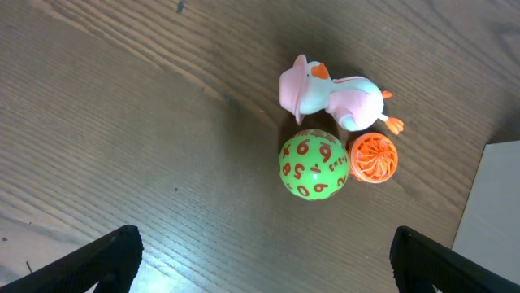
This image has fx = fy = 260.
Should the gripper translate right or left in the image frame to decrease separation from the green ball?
Right

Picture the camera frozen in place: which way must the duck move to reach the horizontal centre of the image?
Left

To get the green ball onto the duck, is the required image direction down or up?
Up

